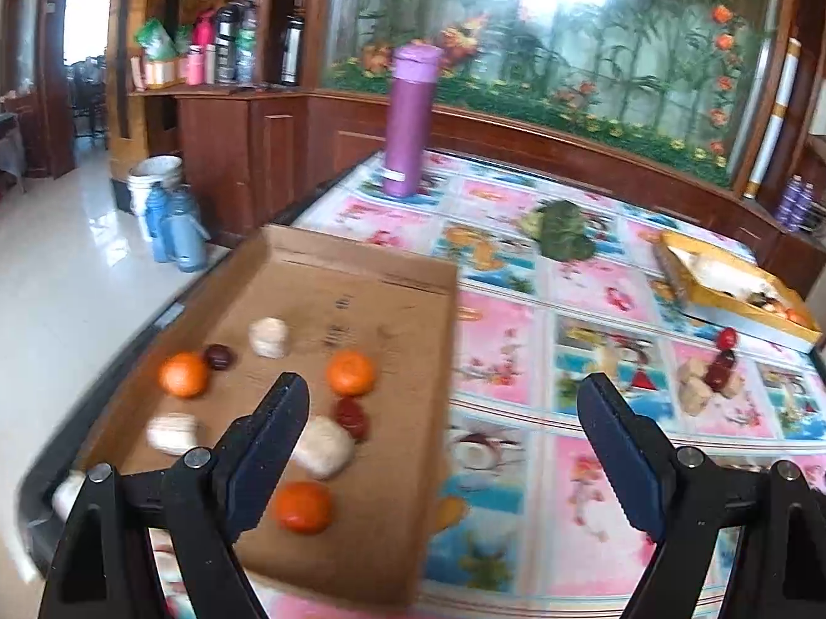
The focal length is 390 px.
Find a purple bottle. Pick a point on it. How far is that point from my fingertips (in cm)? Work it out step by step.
Where the fingertips would meet: pixel (443, 370), depth: about 13.1 cm
Purple bottle: pixel (416, 62), depth: about 45.8 cm
Forward = object depth - fingertip depth = 45.8 - 13.1 = 32.7 cm
Right of the fingertips: about -3.7 cm
Down from the fingertips: about -31.1 cm
Total distance = sqrt(forward^2 + right^2 + down^2) = sqrt(32.7^2 + (-3.7)^2 + (-31.1)^2) = 45.3 cm
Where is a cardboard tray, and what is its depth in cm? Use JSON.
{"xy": [381, 302], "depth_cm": 35.7}
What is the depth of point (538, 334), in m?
0.361
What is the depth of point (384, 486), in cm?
21.0
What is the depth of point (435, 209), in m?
0.551
